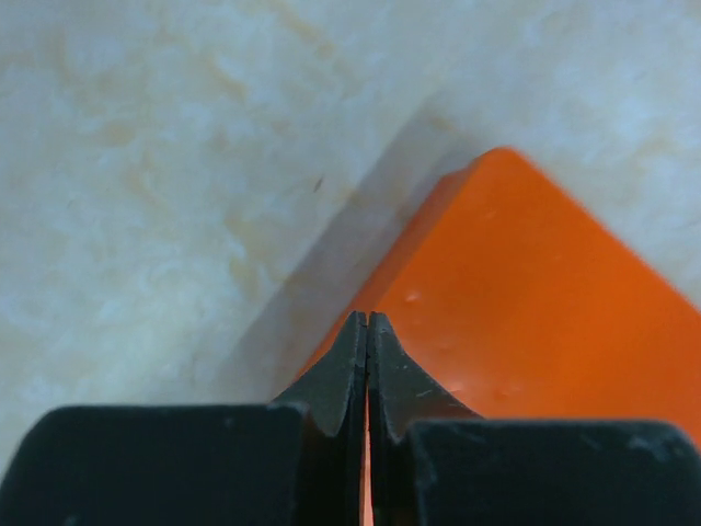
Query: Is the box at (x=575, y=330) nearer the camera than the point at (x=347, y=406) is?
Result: no
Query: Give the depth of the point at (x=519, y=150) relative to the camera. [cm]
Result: Looks like 29.2 cm.
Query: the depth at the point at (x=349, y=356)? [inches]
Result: It's roughly 4.1 in from the lens.
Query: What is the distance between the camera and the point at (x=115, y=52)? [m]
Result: About 0.247 m from the camera.
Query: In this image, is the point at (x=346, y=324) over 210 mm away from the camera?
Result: no
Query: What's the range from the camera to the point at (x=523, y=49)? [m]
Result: It's about 0.289 m away.
